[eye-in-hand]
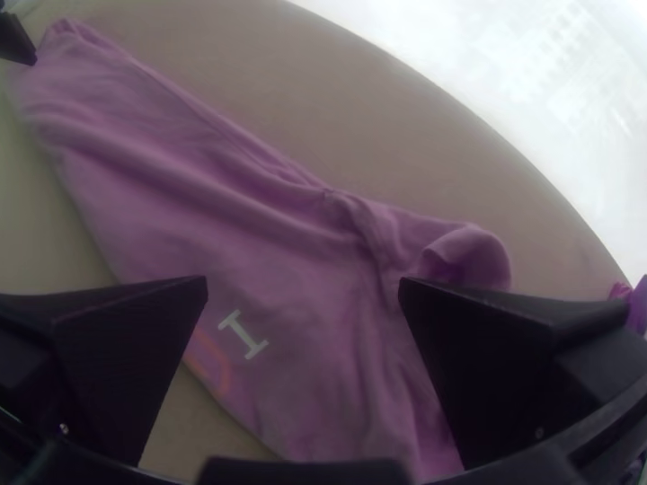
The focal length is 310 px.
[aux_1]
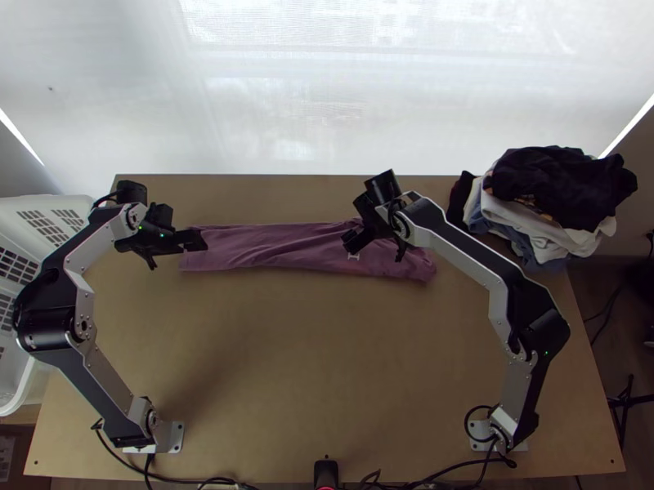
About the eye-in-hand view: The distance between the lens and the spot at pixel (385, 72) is 25.0 cm.
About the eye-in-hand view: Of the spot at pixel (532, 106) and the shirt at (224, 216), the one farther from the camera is the spot at pixel (532, 106).
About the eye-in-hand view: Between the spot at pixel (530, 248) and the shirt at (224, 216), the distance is 24.7 cm.
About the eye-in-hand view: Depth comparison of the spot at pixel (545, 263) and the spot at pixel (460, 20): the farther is the spot at pixel (460, 20).
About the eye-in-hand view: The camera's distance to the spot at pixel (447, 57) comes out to 28.6 cm.
